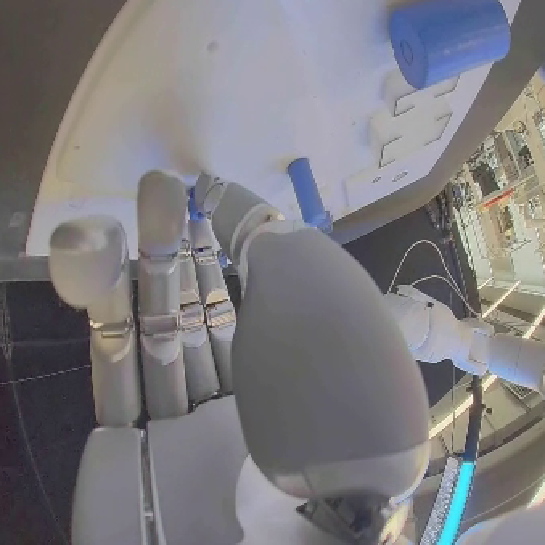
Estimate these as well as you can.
The distance of pixel column 410, row 196 from the blue peg seen at column 309, row 193 is about 17.5 inches.
Taking depth into account, pixel column 309, row 137 and pixel column 386, row 267 are 28.8 inches apart.
Ranking pixel column 222, row 113 and the blue peg seen at column 309, row 193 by depth, the farther comes out as the blue peg seen at column 309, row 193.
Looking at pixel column 303, row 122 and pixel column 293, row 151, the camera sits closer to pixel column 303, row 122.
From pixel column 222, row 113 to pixel column 417, row 92 it is 5.0 inches.
Pixel column 410, row 196 sits 17.7 inches from the camera.
